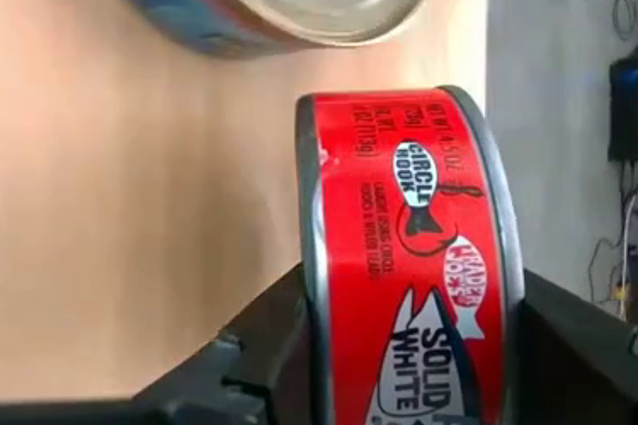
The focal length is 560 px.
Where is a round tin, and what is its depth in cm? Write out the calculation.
Position in the image: (407, 213)
Edge pixels: (306, 291), (522, 278)
Span in pixels = sqrt((522 - 306)^2 + (291 - 278)^2) = 216 px
True span: about 3.5 cm
Depth = focal length * true span / span in pixels = 560 * 3.5 / 216 = 9.1 cm
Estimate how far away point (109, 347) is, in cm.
14.2
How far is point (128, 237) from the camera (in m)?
0.145
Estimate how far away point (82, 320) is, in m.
0.137
